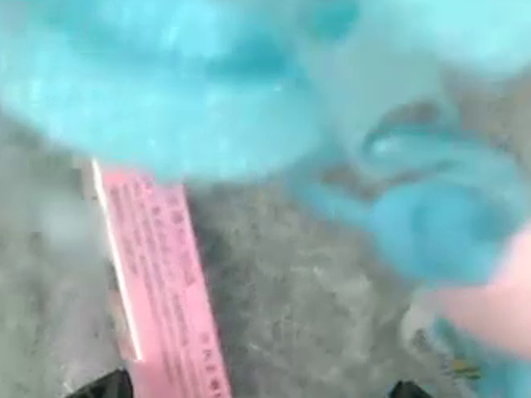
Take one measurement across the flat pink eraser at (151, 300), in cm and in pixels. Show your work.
Physical size: about 1.8 cm
Opposite edges: (113, 309), (205, 288)
Size in pixels = sqrt((205 - 113)^2 + (309 - 288)^2) = 94 px
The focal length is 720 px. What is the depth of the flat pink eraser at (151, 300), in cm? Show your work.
Distance from the camera = focal length * physical size / size in pixels = 720 * 1.8 / 94 = 13.8 cm
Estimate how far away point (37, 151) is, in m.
0.141
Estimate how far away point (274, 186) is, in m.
0.149
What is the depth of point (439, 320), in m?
0.156
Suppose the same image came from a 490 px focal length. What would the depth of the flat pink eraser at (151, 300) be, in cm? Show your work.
Distance from the camera = focal length * physical size / size in pixels = 490 * 1.8 / 94 = 9.4 cm
